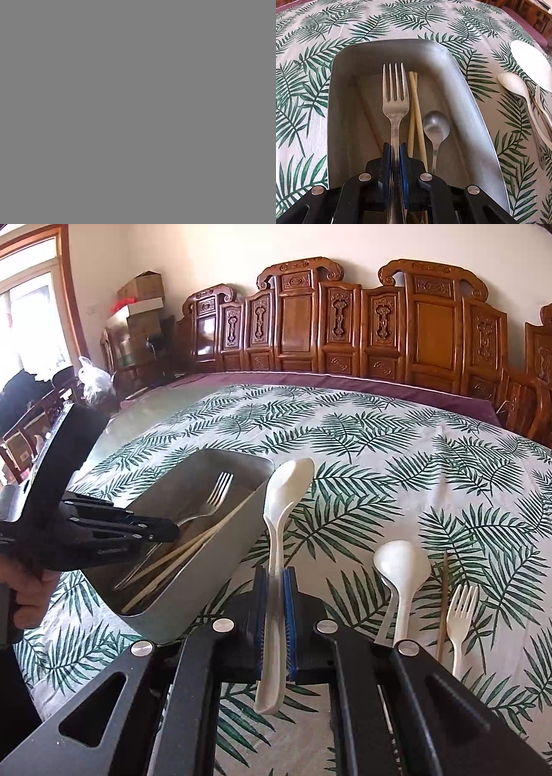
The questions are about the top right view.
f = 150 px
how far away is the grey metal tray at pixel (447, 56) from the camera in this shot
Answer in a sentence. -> That's 15.6 cm.
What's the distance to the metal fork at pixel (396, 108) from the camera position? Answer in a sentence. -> I'd estimate 14.3 cm.
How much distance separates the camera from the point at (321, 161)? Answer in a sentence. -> It's roughly 13.0 cm from the lens.
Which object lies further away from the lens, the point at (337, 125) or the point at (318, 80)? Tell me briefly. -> Looks like the point at (318, 80).
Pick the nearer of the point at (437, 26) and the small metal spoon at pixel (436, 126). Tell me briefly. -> Should be the small metal spoon at pixel (436, 126).
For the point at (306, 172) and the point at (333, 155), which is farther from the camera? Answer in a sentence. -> The point at (306, 172) is deeper.
